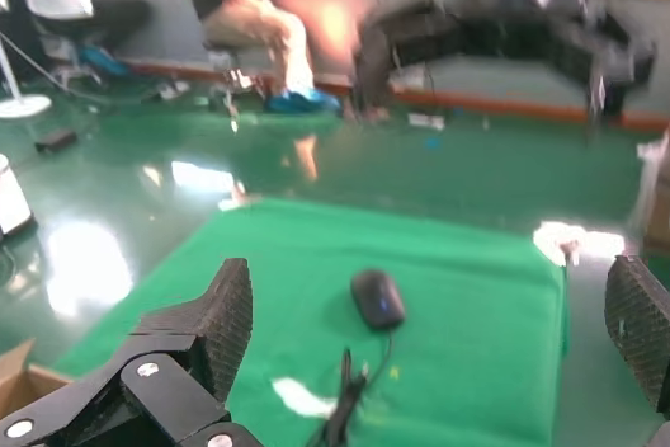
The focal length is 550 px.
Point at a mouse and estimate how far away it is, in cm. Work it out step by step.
Position in the image: (373, 287)
Endpoints: (367, 270), (389, 329)
Span in pixels = √((389 - 367)² + (329 - 270)²) = 63 px
Physical span ≈ 8.2 cm
Depth = focal length × physical span / span in pixels = 550 × 8.2 / 63 = 71.6 cm
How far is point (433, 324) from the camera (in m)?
0.678
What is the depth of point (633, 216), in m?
2.114
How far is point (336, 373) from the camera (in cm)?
61.4
